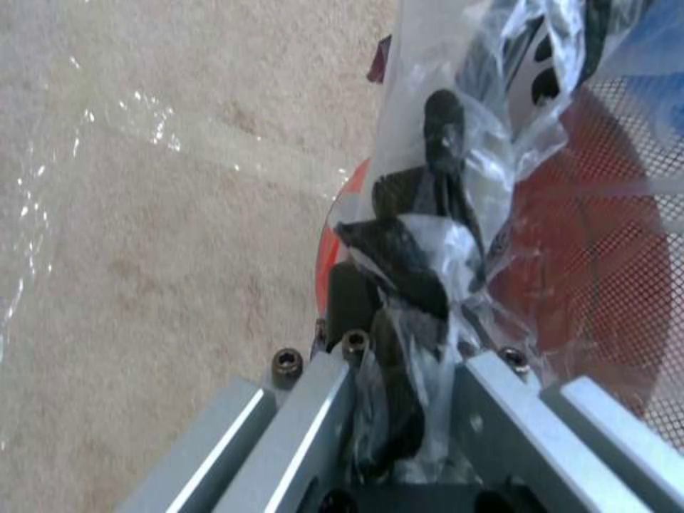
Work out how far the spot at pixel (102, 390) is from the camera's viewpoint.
Roughly 14.7 in from the viewpoint.
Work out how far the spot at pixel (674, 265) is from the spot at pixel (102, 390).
It comes to 18.9 in.
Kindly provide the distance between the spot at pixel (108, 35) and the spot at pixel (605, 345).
That's roughly 21.4 in.
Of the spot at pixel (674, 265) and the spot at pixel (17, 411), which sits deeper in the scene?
That's the spot at pixel (17, 411).
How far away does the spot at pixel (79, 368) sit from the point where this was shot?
About 14.5 in.
